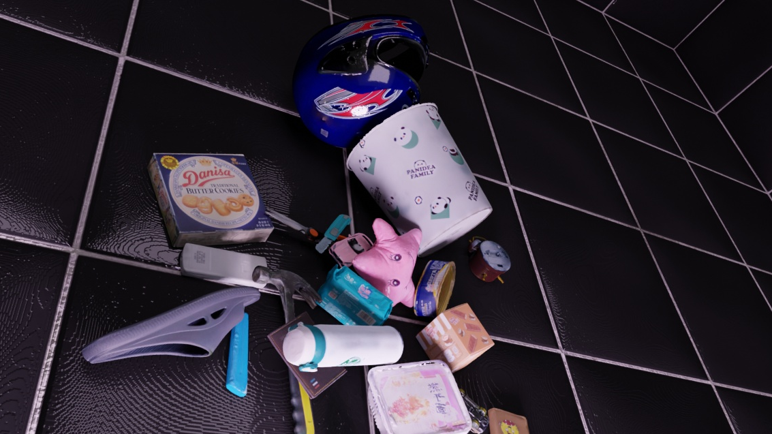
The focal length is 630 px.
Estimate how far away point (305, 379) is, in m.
0.990
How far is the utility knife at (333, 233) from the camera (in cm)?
120.0
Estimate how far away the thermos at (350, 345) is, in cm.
99.5
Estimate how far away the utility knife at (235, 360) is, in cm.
100.2
